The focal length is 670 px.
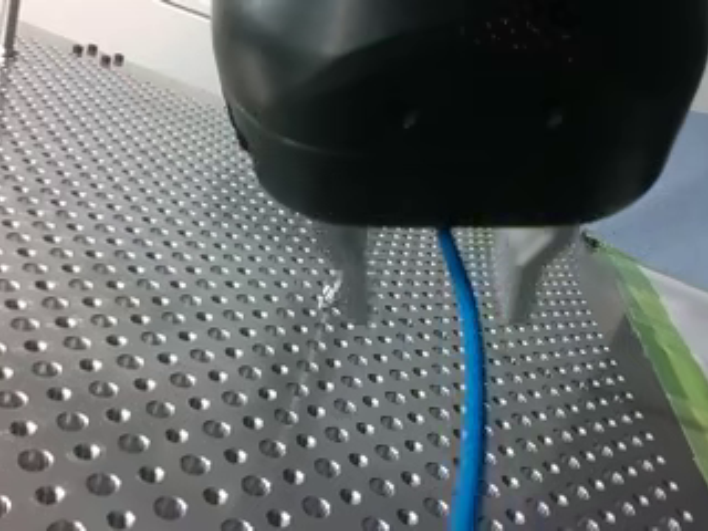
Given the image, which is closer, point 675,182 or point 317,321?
point 317,321

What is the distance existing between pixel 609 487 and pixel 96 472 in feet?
0.656

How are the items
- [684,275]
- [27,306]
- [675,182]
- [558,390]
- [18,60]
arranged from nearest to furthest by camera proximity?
[27,306], [558,390], [18,60], [684,275], [675,182]

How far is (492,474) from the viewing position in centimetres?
25.7

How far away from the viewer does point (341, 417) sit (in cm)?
26.0

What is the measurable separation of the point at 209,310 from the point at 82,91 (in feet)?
1.142

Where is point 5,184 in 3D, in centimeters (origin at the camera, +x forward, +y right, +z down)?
(35.4, -17.7, -4.1)

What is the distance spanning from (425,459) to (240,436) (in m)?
0.071

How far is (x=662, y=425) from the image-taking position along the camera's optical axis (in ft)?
1.140

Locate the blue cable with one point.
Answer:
(472, 423)

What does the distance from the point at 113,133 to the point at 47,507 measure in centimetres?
36.1

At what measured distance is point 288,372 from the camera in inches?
10.87

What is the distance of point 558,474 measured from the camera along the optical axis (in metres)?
0.272

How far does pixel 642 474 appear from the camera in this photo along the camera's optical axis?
0.962 feet

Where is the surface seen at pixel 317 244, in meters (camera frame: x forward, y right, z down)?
(0.424, -0.023, -0.013)

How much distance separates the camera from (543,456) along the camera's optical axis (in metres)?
0.280

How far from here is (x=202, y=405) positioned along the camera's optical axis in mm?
243

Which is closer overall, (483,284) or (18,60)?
(483,284)
